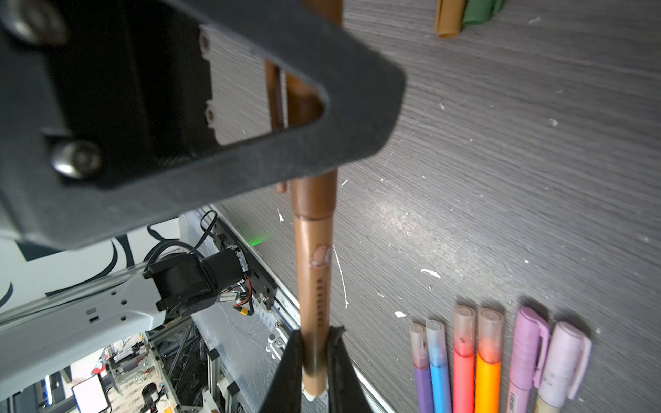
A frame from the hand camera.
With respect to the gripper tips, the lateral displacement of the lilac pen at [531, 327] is 14.4 centimeters right.
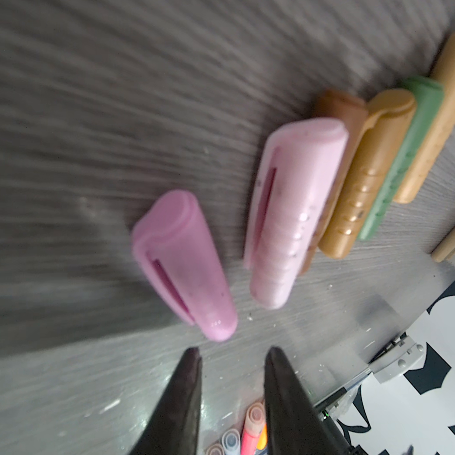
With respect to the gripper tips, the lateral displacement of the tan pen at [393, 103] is 4.5 centimeters right.
